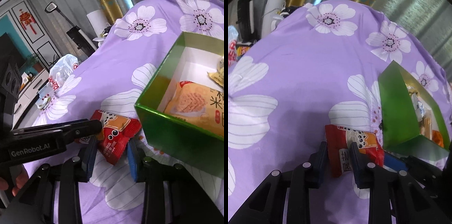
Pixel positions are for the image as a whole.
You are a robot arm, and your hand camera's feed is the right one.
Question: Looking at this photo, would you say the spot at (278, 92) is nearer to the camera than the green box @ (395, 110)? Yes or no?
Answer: yes

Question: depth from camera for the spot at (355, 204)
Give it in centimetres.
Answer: ~9.0 cm

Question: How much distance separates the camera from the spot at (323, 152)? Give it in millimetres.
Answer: ~95 mm

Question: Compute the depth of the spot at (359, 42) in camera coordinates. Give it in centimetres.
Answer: ~39.1 cm

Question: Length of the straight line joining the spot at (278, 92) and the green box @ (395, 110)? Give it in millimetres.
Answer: ~177 mm

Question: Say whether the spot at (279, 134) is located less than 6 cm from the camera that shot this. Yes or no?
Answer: no

